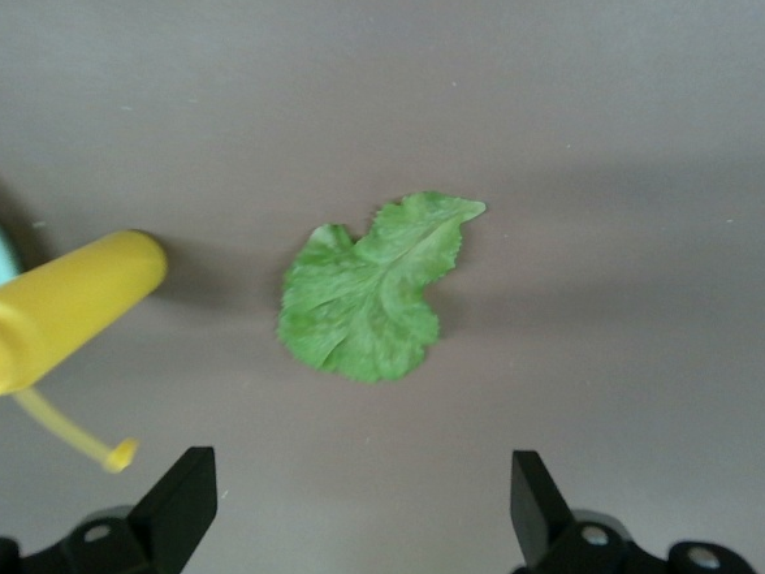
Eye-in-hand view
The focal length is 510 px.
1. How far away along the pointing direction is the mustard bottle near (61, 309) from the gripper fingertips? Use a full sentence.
Counting only the direction the gripper points, the mustard bottle near (61, 309) is ahead of the jaw tips by 0.089m.
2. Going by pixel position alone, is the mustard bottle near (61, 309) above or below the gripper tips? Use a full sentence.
In the image, the mustard bottle near (61, 309) is above the gripper tips.
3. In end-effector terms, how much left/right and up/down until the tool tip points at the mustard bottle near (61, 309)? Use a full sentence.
For the TCP to aim directly at the mustard bottle near (61, 309), the required in-plane correction is 0.156m to the left and 0.034m up.
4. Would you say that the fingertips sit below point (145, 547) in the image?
No.
